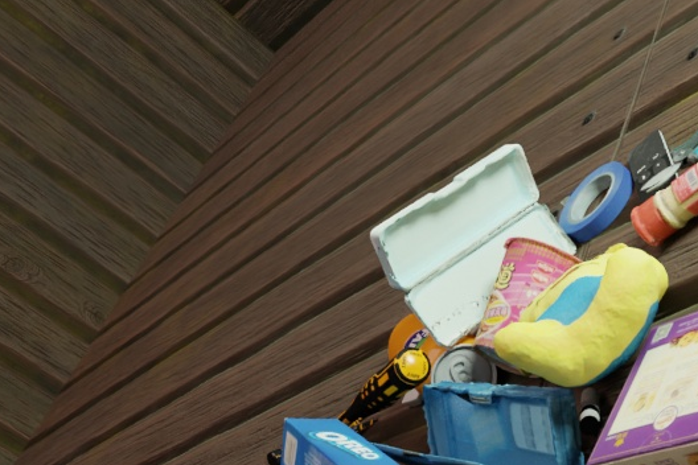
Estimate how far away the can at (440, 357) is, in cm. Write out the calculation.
Endpoints: (387, 358), (491, 359)
Real size: about 10.4 cm
Size in the image = sqrt((491 - 387)^2 + (359 - 358)^2) = 104 px
Focal length: about 1210 px
Depth = focal length * real size / size in the image = 1210 * 10.4 / 104 = 121.0 cm
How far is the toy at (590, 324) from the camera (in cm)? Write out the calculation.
Endpoints: (518, 372), (655, 257)
Real size: about 14.9 cm
Size in the image = sqrt((655 - 518)^2 + (372 - 257)^2) = 179 px
Depth = focal length * real size / size in the image = 1210 * 14.9 / 179 = 100.7 cm
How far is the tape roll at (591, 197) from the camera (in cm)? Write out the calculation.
Endpoints: (627, 167), (567, 235)
Real size: about 9.4 cm
Size in the image = sqrt((627 - 567)^2 + (235 - 167)^2) = 91 px
Depth = focal length * real size / size in the image = 1210 * 9.4 / 91 = 125.0 cm
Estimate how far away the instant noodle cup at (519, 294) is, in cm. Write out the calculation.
Endpoints: (548, 244), (492, 359)
Real size: about 12.1 cm
Size in the image = sqrt((548 - 492)^2 + (359 - 244)^2) = 128 px
Depth = focal length * real size / size in the image = 1210 * 12.1 / 128 = 114.4 cm
